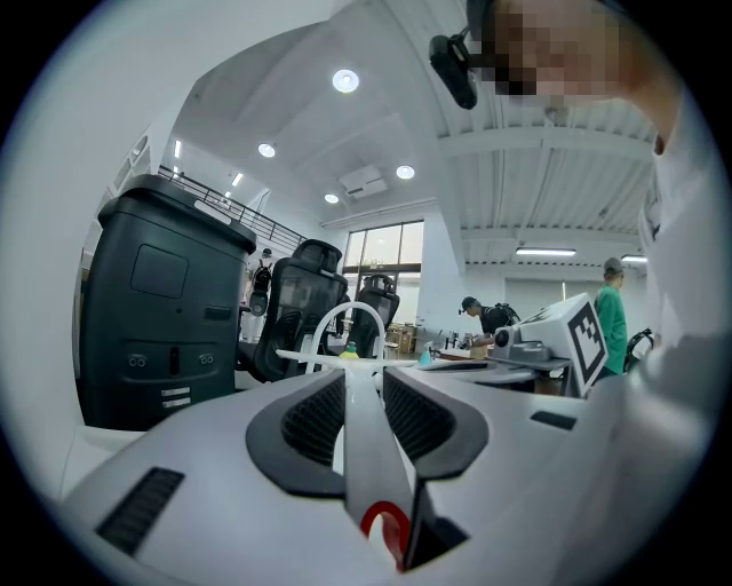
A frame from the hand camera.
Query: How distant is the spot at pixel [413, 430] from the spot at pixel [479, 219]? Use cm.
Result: The distance is about 321 cm.
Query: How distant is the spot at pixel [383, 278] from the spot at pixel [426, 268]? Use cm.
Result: The distance is about 364 cm.
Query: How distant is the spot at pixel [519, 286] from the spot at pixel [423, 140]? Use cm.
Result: The distance is about 428 cm.
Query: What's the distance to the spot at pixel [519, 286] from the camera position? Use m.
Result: About 3.48 m.
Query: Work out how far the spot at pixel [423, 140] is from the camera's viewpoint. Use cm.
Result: Looks like 121 cm.
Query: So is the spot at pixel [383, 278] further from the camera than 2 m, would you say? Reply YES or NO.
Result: NO
